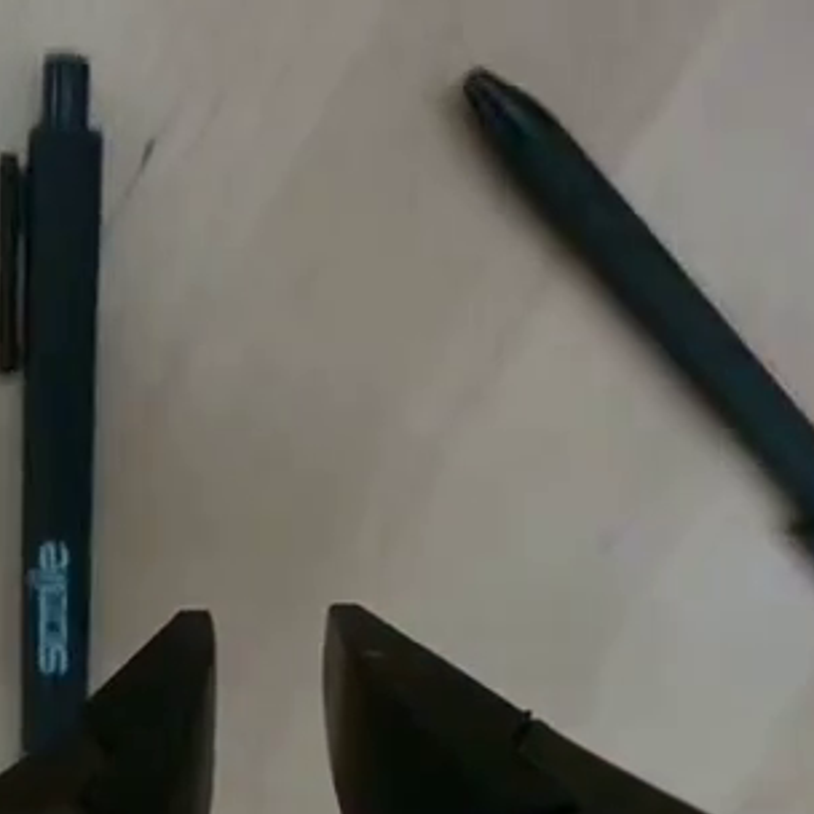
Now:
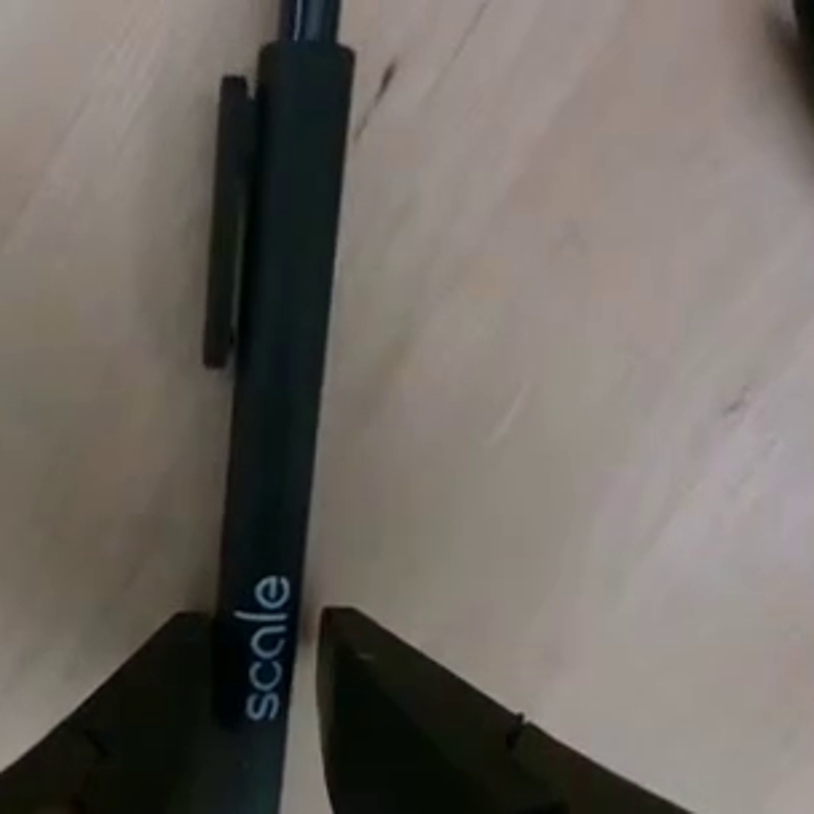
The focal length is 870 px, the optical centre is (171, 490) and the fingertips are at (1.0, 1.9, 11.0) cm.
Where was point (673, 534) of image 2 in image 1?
[427, 511]
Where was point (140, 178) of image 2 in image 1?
out of view
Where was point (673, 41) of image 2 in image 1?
[384, 120]
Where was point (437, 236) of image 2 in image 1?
[199, 268]
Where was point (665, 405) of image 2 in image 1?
[407, 404]
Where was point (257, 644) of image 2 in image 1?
[43, 602]
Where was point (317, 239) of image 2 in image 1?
[78, 283]
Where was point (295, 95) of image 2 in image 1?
[53, 170]
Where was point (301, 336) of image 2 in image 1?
[72, 354]
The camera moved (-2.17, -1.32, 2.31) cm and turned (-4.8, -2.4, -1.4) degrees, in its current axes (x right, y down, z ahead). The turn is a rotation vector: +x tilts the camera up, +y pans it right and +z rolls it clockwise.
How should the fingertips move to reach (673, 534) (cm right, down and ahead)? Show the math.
Same point in image 1: (427, 511)
Lens distortion: small
Corrected for the turn = (427, 511) rotated by (4.8, 2.4, 1.4) degrees = (468, 445)
Disparity in x = 468 − 673 = -205 px
Pixels from centre = 468 − 171 = 297 px
Depth = (focal length × move right − pixels from centre × move ahead) ÷ disparity = (870 × (-2.17) − 297 × 2.31) ÷ (-205) = (-1887.9 − 686.07) ÷ (-205) = -2573.97 ÷ (-205) = 12.6 cm
Right of the camera = (x − centre x) × depth ÷ focal length = (673 − 171) × 12.6 ÷ 870 = 7.3 cm
Down from the camera = (y − centre y) × depth ÷ focal length = (534 − 490) × 12.6 ÷ 870 = 0.6 cm
Offset = (right, down, depth) − fingertips = (7.3, 0.6, 12.6) − (1.0, 1.9, 11.0) = (6.3, -1.3, 1.6) cm
If I closed now, would that point be between the fingertips? no
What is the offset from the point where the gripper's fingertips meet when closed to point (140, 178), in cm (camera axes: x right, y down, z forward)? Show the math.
Same point in image 1: out of view, so can't triangulate
Estimated depth ≈ 9.6 cm
Right of the camera = (x − centre x) × depth ÷ focal length = (140 − 171) × 9.6 ÷ 870 = -0.3 cm
Down from the camera = (y − centre y) × depth ÷ focal length = (178 − 490) × 9.6 ÷ 870 = -3.4 cm
Offset = (right, down, depth) − fingertips = (-0.3, -3.4, 9.6) − (1.0, 1.9, 11.0) = (-1.3, -5.3, -1.4) cm
If I closed now, would that point be between the fingertips? no
